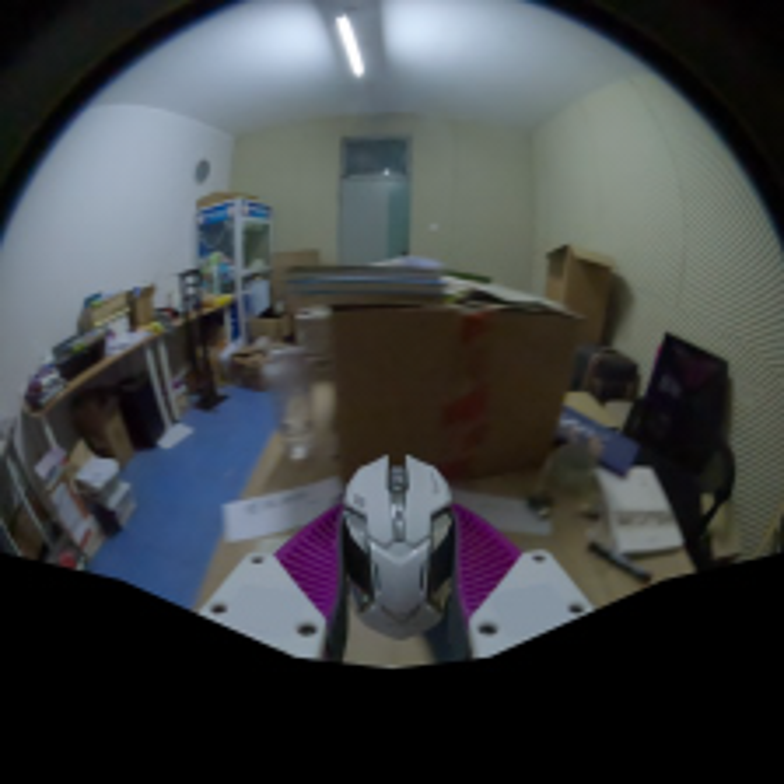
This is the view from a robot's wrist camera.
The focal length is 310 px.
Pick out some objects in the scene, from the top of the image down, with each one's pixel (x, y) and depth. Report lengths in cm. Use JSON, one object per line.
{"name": "metal shelving unit", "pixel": [236, 229], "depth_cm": 249.8}
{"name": "brown cardboard box", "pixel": [306, 257], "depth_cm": 297.1}
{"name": "brown cardboard box", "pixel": [579, 278], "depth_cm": 171.5}
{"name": "stack of books", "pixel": [306, 285], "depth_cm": 39.4}
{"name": "brown cardboard box", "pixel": [141, 309], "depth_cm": 166.7}
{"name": "brown cardboard box", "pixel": [278, 327], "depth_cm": 289.8}
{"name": "brown cardboard box", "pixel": [246, 369], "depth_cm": 251.5}
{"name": "clear plastic bottle", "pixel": [288, 376], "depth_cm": 51.3}
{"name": "brown cardboard box", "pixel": [463, 393], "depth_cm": 45.6}
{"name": "white paper sheet", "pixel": [292, 509], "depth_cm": 46.4}
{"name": "white paper sheet", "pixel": [505, 512], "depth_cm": 46.3}

